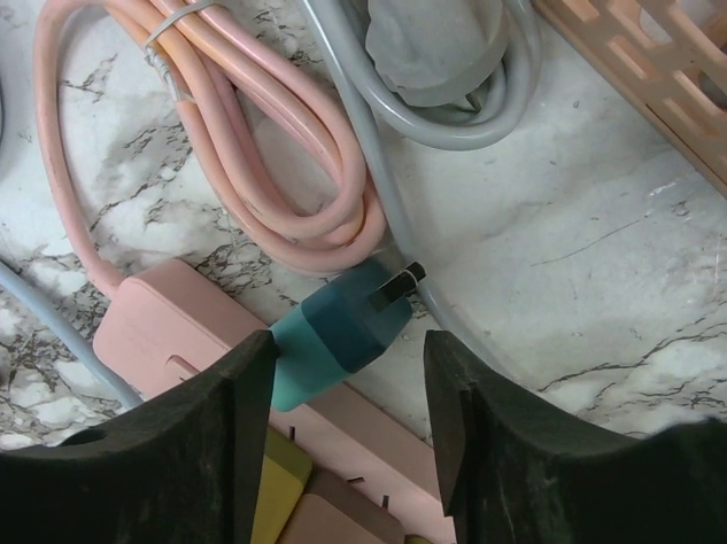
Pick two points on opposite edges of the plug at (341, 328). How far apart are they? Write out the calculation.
Physical size: about 2.5 cm
Endpoints: (316, 291), (366, 364)
Size in pixels = sqrt((366 - 316)^2 + (364 - 291)^2) = 88 px
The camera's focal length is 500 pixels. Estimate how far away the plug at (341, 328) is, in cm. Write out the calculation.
Distance from the camera = focal length * physical size / size in pixels = 500 * 2.5 / 88 = 14.2 cm
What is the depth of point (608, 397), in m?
0.18
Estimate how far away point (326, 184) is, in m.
0.17
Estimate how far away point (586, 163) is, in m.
0.15
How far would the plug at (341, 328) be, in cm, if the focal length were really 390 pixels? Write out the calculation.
Distance from the camera = focal length * physical size / size in pixels = 390 * 2.5 / 88 = 11.1 cm
